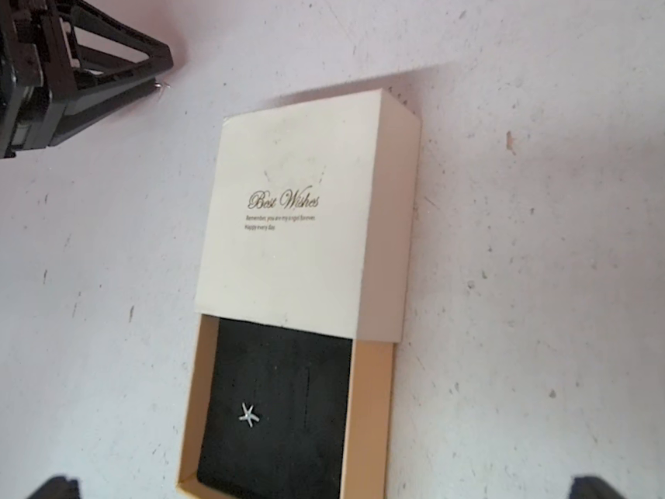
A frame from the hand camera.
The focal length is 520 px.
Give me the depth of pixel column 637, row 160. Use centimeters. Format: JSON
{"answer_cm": 18.5}
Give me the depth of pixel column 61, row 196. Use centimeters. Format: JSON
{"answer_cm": 41.2}
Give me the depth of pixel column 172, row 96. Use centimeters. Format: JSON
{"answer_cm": 35.3}
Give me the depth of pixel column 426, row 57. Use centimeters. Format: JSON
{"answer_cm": 24.2}
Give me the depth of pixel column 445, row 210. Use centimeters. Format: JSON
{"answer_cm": 22.5}
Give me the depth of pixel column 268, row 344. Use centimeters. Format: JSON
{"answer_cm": 24.9}
